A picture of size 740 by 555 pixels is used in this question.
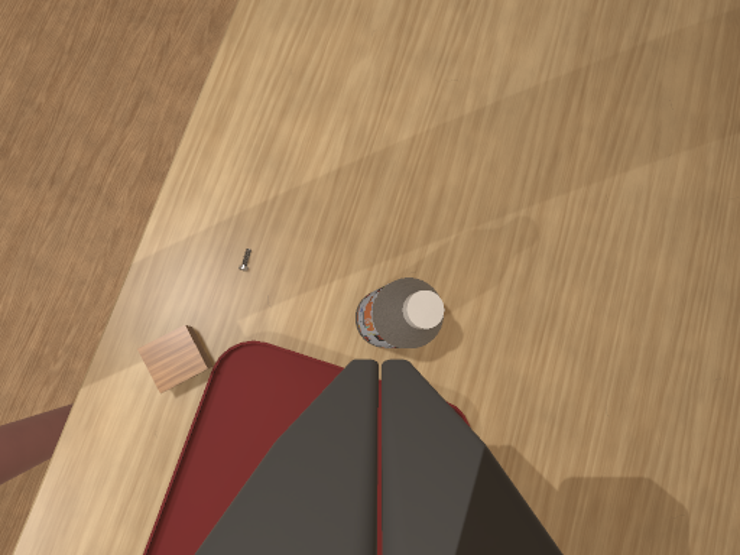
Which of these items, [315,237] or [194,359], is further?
[315,237]

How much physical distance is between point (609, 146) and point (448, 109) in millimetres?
208

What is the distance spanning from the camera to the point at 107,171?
4.228 feet

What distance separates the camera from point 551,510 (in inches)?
21.36

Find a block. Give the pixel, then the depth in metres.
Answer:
[175, 357], 0.446 metres

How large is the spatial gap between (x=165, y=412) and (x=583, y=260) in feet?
1.575

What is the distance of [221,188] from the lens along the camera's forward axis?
20.37 inches

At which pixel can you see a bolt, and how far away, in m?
(244, 260), 0.506 m

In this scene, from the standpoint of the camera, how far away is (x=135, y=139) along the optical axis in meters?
1.312

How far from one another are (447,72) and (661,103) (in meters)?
0.285

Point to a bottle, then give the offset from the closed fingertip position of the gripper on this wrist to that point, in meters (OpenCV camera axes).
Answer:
(401, 314), offset (0.022, 0.006, 0.278)

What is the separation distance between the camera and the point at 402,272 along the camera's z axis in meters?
0.544

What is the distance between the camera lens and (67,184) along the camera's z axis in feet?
4.152

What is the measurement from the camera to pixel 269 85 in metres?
0.541

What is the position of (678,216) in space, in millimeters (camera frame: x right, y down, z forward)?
(381, -76, 623)

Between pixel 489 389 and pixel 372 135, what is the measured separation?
1.004ft

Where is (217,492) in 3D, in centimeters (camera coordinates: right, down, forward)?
(-14.4, 20.3, 47.7)

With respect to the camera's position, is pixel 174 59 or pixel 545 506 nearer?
pixel 545 506

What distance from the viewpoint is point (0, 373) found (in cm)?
118.3

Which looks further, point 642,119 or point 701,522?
point 642,119
